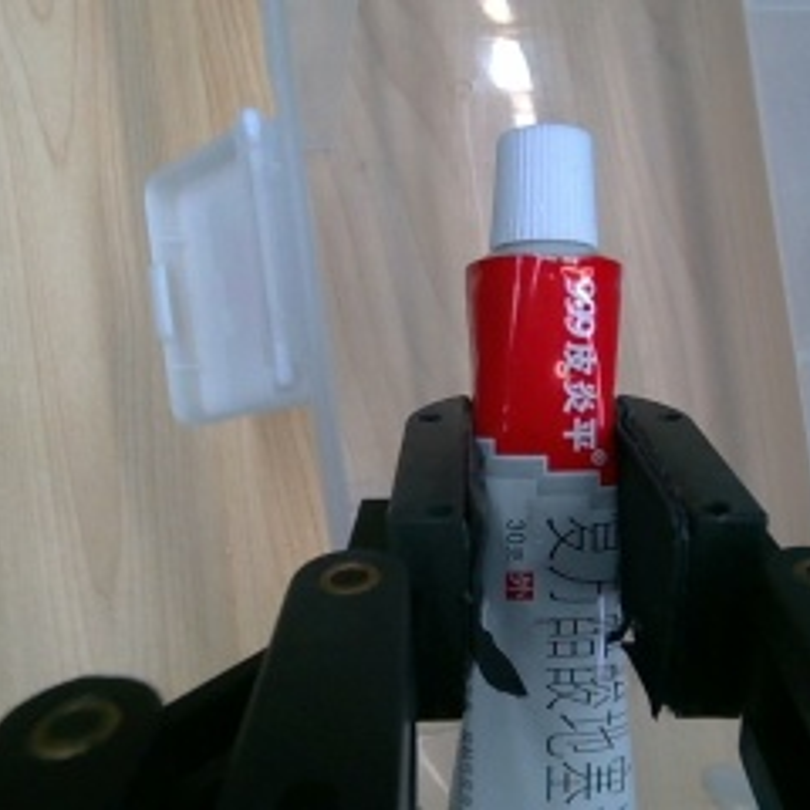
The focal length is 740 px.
the white cap how wide
Tell me briefly.

Somewhere near 1.2 centimeters.

